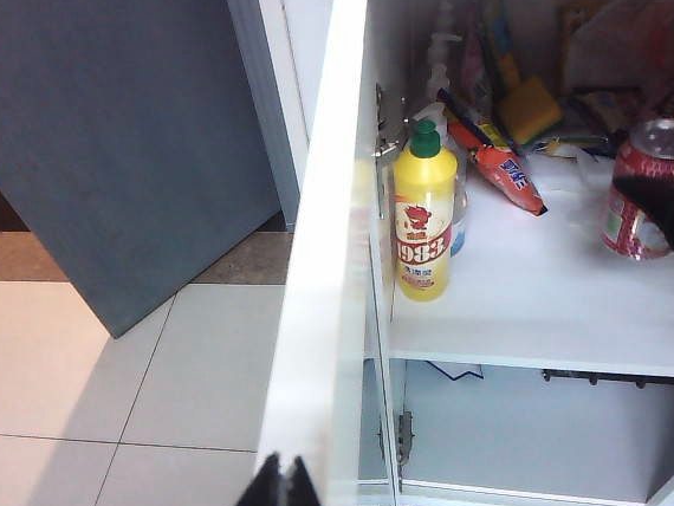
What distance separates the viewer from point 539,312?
2.117ft

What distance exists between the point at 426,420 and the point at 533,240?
43.6 cm

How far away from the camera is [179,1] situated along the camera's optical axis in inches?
41.94

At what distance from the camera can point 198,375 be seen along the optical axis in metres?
1.28

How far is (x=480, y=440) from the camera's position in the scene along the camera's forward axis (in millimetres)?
959

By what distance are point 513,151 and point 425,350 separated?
27.6cm

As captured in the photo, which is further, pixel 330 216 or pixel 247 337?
pixel 247 337

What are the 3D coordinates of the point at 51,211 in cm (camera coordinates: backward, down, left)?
(-110.9, -8.6, 58.8)

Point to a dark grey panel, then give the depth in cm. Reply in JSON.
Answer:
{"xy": [101, 129], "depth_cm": 109.4}

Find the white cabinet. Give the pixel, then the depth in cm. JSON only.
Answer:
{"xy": [537, 317], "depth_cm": 64.2}

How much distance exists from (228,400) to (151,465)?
0.668 ft

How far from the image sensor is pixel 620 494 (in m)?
0.87

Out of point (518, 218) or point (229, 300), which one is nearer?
point (518, 218)

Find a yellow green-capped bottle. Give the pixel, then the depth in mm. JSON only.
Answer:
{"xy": [425, 216], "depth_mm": 566}

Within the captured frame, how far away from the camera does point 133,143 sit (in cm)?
115.9

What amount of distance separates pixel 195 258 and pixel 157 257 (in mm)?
120

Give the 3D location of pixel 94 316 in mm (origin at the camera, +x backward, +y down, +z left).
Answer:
(-1452, 171, 657)

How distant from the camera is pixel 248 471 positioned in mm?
1101

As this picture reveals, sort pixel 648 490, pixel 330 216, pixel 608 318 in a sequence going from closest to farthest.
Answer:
pixel 330 216 → pixel 608 318 → pixel 648 490

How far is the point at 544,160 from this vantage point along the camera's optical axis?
2.500 feet
